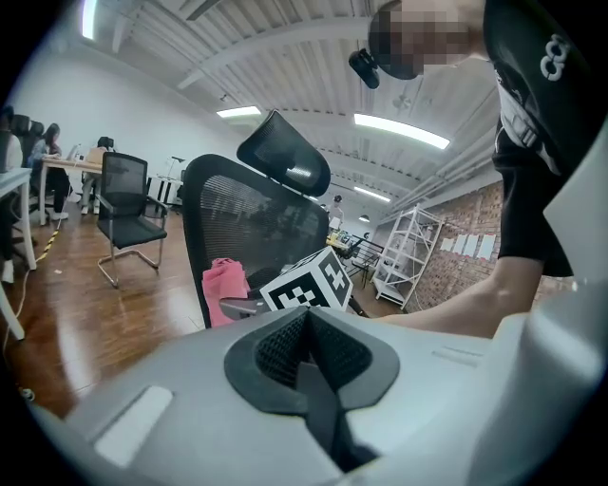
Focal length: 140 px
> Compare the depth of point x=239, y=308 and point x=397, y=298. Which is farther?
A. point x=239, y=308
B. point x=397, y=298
B
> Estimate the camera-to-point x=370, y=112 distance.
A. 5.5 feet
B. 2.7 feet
A
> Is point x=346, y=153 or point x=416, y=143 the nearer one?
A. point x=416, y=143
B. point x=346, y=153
A
